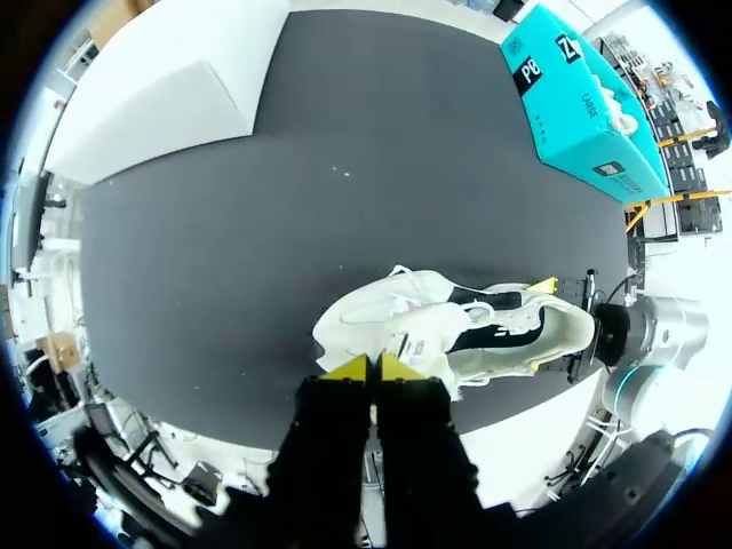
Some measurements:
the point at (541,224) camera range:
28 cm.
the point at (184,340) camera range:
22 cm.
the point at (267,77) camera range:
22 cm.
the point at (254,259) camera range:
23 cm.
